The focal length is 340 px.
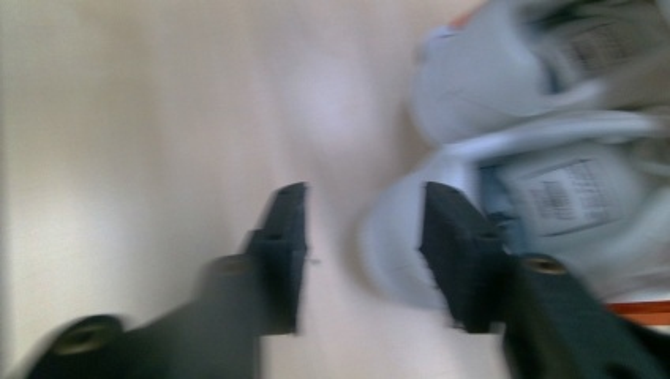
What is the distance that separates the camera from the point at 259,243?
7.7 cm

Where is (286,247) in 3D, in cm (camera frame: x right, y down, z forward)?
(-1.0, 1.3, 7.7)

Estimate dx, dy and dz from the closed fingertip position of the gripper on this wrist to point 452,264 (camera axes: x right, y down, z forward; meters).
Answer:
(0.020, 0.010, -0.029)

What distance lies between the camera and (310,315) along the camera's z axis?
224 mm

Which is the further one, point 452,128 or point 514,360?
point 452,128

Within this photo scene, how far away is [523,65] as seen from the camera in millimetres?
171

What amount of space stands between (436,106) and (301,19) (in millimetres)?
138

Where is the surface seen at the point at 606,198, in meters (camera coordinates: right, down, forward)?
(0.128, 0.004, 0.159)

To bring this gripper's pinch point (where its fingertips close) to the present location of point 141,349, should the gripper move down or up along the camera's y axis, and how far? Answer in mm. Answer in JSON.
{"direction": "down", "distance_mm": 17}

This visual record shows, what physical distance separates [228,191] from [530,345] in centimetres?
21.1

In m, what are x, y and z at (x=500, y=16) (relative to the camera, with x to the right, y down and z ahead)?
(0.087, -0.091, 0.178)

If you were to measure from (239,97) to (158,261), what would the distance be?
0.129 meters

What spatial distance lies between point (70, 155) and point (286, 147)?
149 mm

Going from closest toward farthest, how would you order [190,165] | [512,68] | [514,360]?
1. [514,360]
2. [512,68]
3. [190,165]

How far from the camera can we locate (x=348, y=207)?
0.245 m

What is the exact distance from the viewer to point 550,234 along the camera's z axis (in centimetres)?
17.1

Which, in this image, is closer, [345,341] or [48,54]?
[345,341]

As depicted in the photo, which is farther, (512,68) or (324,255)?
(324,255)

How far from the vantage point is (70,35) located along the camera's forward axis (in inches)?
10.08

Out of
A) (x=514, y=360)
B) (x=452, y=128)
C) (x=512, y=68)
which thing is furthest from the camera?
(x=452, y=128)

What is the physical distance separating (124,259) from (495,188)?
0.232 meters

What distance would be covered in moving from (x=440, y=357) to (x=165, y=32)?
1.018 ft

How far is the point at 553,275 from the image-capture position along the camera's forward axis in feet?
0.219

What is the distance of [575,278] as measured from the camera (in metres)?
0.066

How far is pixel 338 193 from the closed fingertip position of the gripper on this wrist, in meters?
0.135

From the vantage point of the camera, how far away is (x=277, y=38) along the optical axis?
0.896 feet

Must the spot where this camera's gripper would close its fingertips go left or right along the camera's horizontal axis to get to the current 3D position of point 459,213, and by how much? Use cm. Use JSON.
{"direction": "right", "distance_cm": 2.3}
